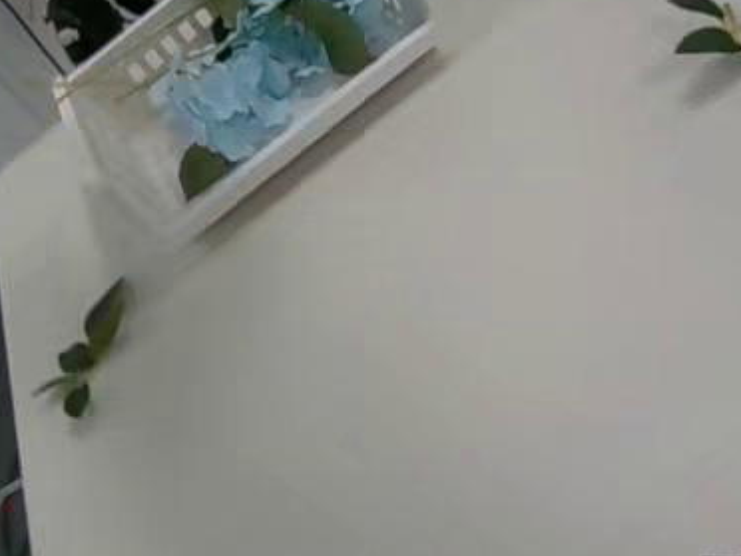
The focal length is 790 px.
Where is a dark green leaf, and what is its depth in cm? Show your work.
Location: (198, 168)
Edges: (182, 181), (216, 154)
Size in pixels = sqrt((216 - 182)^2 + (181 - 154)^2) = 43 px
Real size: about 4.8 cm
Distance from the camera = focal length * real size / size in pixels = 790 * 4.8 / 43 = 88.2 cm
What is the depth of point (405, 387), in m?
0.544
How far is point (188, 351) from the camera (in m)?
0.676
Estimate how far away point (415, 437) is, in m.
0.515
